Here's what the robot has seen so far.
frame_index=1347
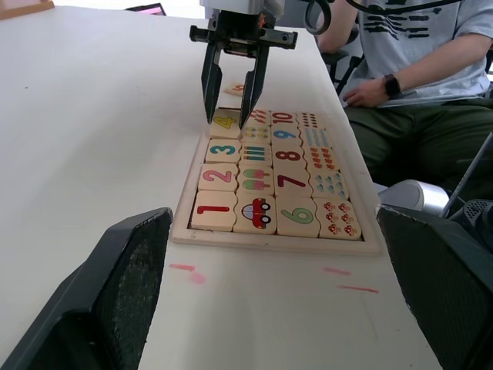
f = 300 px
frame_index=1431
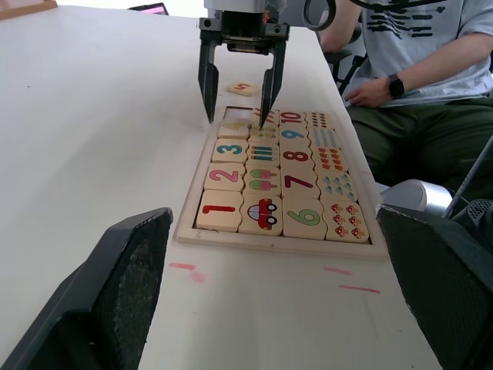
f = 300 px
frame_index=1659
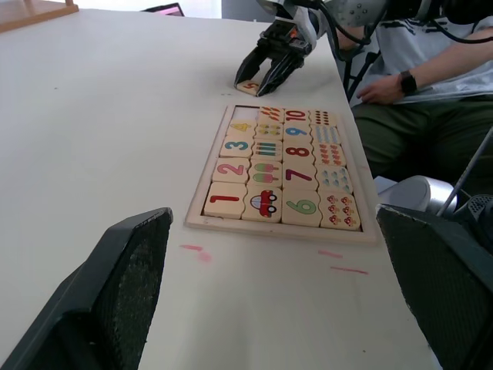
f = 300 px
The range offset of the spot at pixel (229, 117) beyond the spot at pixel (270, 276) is 15.2 cm.
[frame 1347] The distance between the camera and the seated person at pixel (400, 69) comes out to 90.3 cm.
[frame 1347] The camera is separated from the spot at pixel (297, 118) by 32.2 cm.
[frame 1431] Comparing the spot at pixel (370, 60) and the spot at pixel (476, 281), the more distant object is the spot at pixel (370, 60).
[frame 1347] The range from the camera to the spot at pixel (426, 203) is 40.4 cm.
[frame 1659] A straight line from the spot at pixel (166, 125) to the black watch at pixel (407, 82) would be 81.4 cm long.
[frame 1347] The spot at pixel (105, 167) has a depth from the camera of 24.0 cm.
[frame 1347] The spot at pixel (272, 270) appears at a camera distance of 17.6 cm.
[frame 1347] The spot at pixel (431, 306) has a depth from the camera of 7.4 cm.
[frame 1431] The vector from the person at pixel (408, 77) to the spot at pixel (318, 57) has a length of 49.9 cm.
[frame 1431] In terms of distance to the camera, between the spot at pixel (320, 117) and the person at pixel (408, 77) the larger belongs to the person at pixel (408, 77).
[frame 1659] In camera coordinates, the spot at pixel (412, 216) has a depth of 8.4 cm.
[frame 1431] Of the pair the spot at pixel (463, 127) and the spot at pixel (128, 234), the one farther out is the spot at pixel (463, 127).
